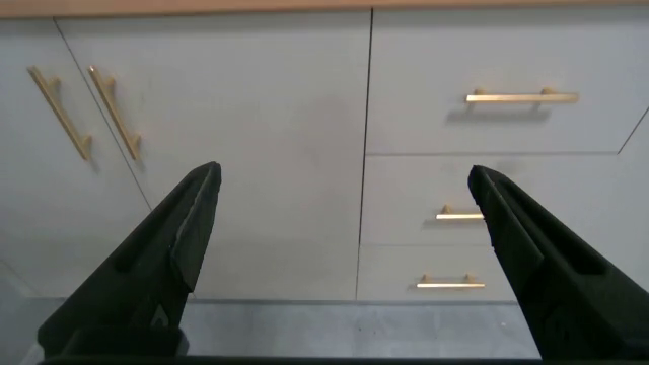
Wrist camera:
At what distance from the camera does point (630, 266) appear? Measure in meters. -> I'd estimate 0.693 m.
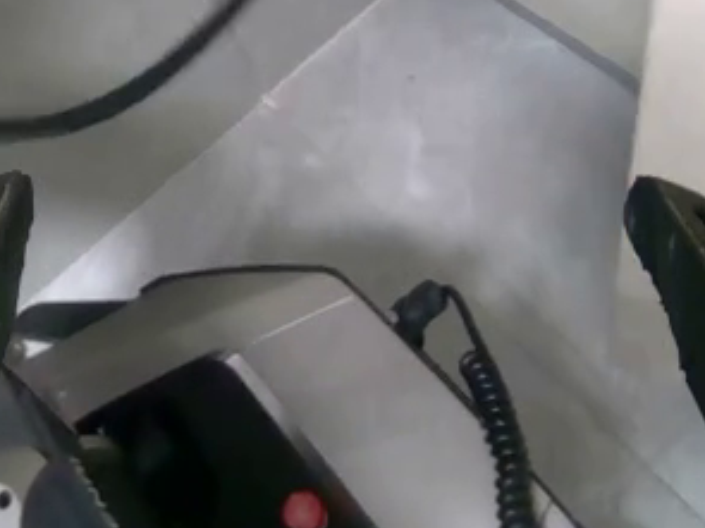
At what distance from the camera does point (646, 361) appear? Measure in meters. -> I'd estimate 0.697 m.
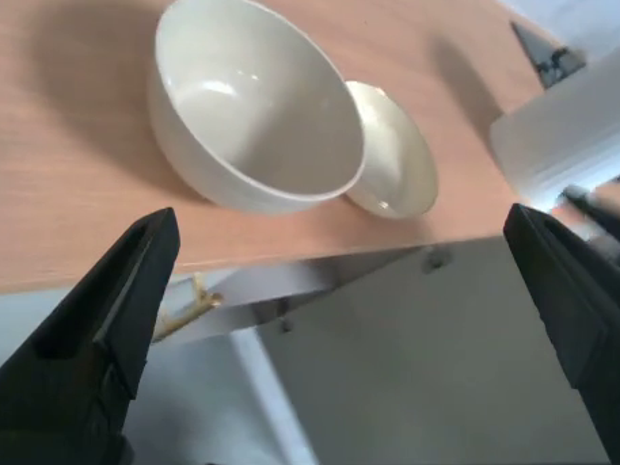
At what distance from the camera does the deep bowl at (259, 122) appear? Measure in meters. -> I'd estimate 0.328 m.
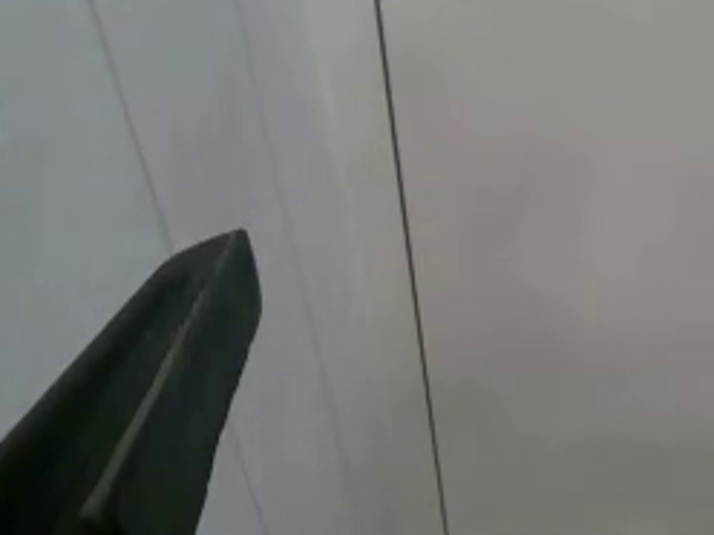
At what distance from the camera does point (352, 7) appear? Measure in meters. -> I'd estimate 0.452 m.
